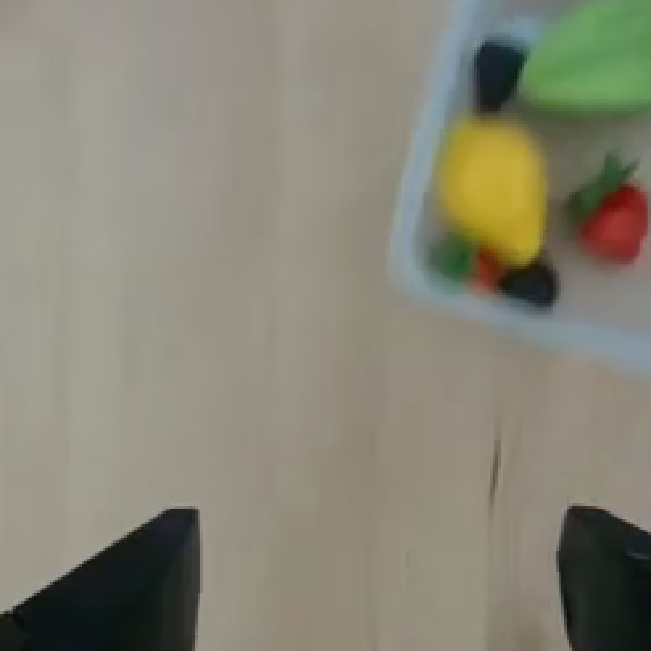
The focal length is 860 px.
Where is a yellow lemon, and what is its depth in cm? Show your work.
Location: (494, 183)
Opposite edges: (492, 117), (492, 251)
Span in pixels = 251 - 117 = 134 px
Real span: about 5.4 cm
Distance = focal length * real span / span in pixels = 860 * 5.4 / 134 = 34.7 cm
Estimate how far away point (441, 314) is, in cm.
37.4
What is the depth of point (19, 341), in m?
0.383
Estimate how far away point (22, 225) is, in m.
0.384
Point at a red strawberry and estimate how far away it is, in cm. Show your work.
Location: (610, 204)
Opposite edges: (584, 247), (640, 187)
Span in pixels = sqrt((640 - 584)^2 + (247 - 187)^2) = 82 px
Real span: about 3.3 cm
Distance = focal length * real span / span in pixels = 860 * 3.3 / 82 = 34.6 cm
